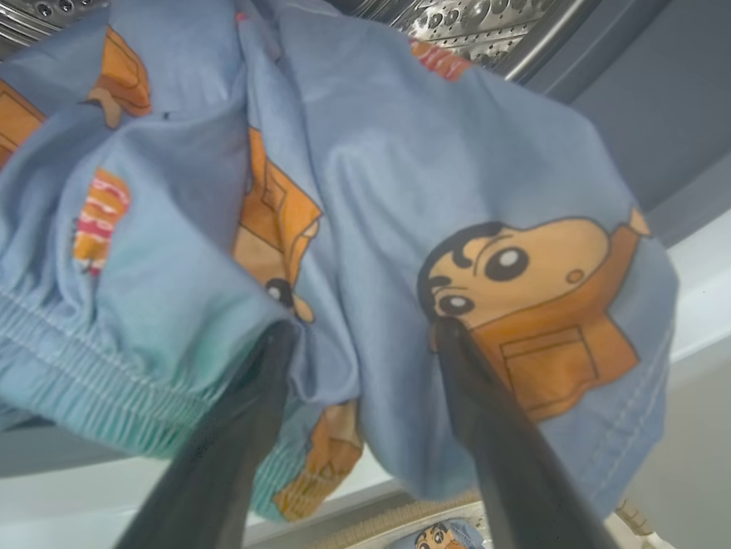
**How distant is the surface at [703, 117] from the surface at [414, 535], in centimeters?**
around 28.1 cm

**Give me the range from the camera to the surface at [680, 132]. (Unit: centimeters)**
around 10.6 cm

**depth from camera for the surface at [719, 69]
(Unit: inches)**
around 3.9 in

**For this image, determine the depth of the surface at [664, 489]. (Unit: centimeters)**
around 36.5 cm

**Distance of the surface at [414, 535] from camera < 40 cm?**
yes

